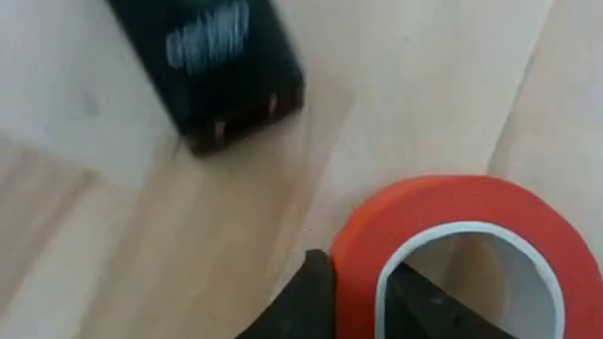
Query: How far is the stapler at 197,38 from me, looking through this camera, in centimeters? Answer in a sentence.
Result: The stapler at 197,38 lies at roughly 9.6 centimeters from the camera.
Query: What distance is the spot at pixel 17,162 from the camera at, in centimeters? Answer in a sentence.
Result: The image puts the spot at pixel 17,162 at a depth of 12.6 centimeters.
Query: What depth does the camera see the spot at pixel 566,264 at, in centimeters? Answer in a sentence.
Result: From where the picture was taken, the spot at pixel 566,264 is about 9.8 centimeters away.
